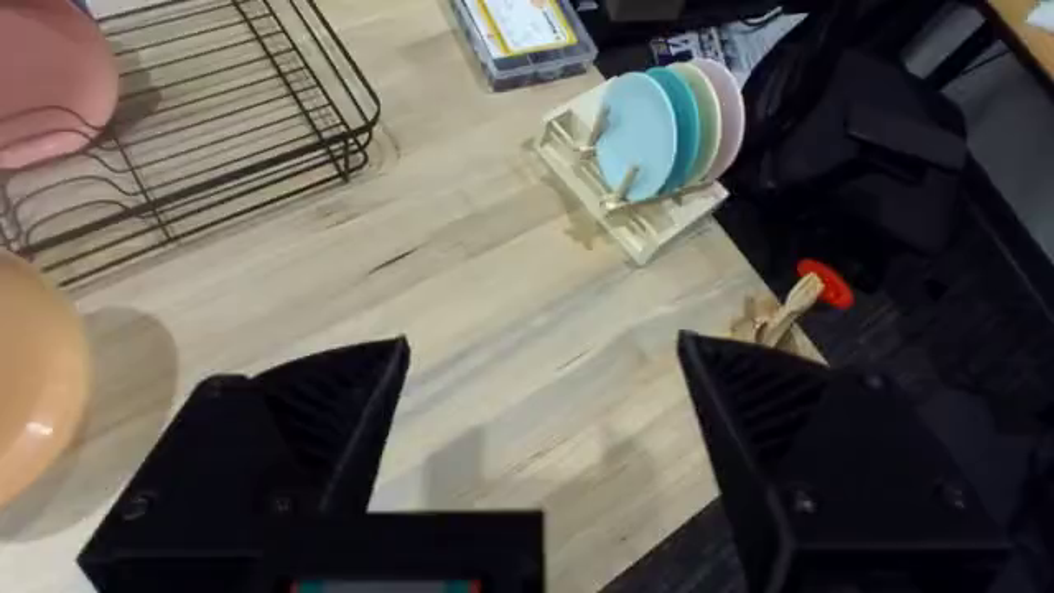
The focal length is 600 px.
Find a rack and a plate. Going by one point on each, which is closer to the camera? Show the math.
Rack: at (242, 122), depth ≈ 61.3 cm
Plate: at (638, 139), depth ≈ 54.6 cm
Depths: 54.6 < 61.3
Answer: plate
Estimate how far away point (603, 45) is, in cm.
196.3
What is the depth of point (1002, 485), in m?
1.069
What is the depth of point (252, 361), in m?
0.521
